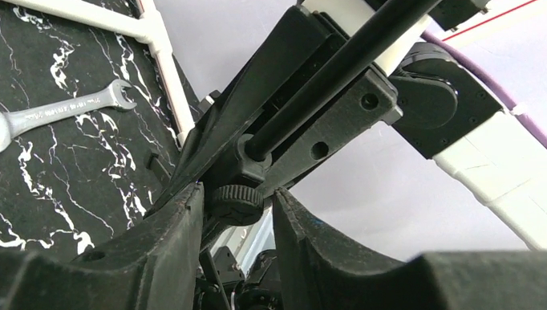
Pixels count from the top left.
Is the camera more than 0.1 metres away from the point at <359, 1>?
yes
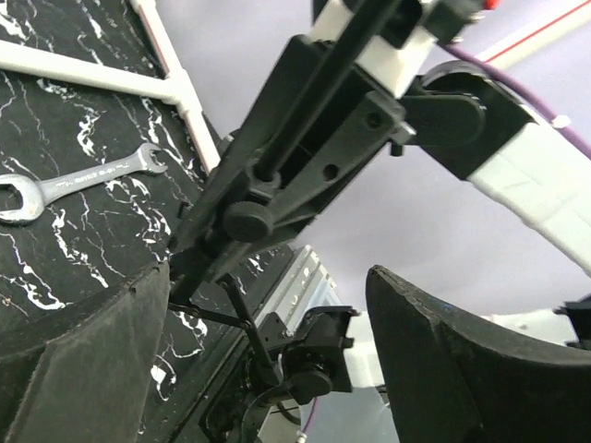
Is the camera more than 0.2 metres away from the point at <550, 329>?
yes
